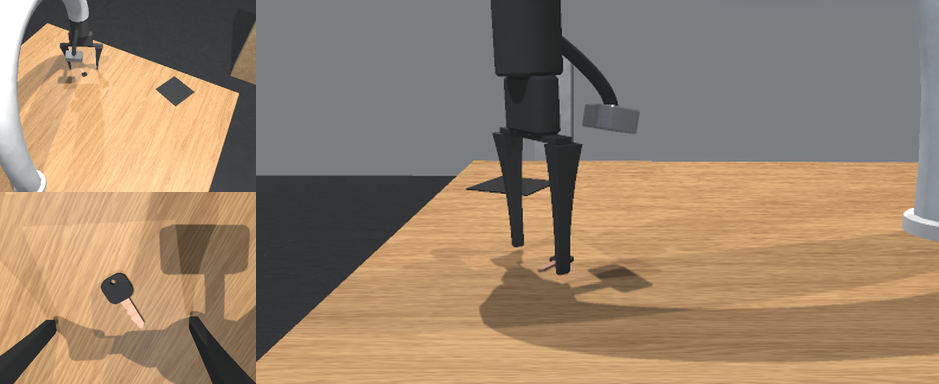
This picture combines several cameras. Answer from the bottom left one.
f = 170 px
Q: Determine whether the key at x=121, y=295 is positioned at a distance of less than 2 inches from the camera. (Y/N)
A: N
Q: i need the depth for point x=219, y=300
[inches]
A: around 5.4 inches
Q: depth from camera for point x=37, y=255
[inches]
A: around 5.3 inches
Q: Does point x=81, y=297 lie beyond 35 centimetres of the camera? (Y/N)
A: N
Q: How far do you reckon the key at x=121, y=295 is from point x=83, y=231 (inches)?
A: around 2.1 inches
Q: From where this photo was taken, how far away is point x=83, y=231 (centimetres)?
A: around 12.6 centimetres
